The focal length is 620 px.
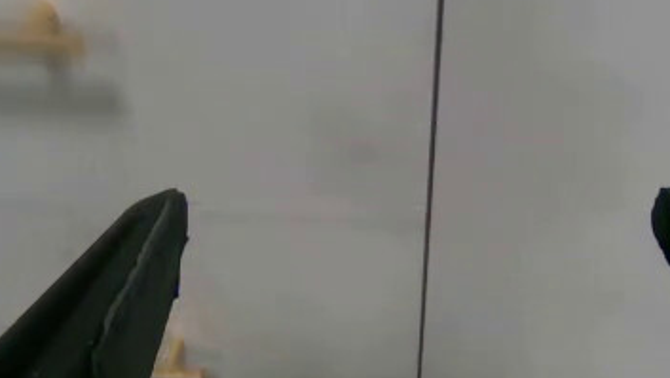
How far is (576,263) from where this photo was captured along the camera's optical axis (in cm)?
26.6

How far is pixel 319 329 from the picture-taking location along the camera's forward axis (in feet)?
1.05

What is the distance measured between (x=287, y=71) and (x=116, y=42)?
6.0cm

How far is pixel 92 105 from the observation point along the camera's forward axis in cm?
24.4

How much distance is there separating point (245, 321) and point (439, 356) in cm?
10.3

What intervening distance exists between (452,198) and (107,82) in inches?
5.48

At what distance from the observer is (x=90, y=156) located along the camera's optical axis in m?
0.26

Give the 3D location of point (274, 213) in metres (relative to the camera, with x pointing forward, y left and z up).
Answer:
(0.269, 0.026, -0.011)

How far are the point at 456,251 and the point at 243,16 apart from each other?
0.436ft

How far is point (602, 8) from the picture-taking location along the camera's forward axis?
194 mm

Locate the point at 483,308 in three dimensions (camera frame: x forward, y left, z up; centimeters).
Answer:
(29.3, -7.2, -5.8)

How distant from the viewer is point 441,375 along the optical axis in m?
0.34

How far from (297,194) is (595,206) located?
12.2cm

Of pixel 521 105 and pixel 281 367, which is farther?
pixel 281 367

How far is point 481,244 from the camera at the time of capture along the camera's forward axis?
266mm

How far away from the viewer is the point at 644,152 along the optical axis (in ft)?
0.74

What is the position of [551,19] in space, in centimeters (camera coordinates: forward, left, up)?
(19.9, -7.0, 5.5)

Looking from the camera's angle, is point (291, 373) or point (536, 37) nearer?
point (536, 37)

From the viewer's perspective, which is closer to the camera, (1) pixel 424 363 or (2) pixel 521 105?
(2) pixel 521 105

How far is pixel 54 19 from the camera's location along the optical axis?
0.731 ft

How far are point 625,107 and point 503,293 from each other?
0.11 meters
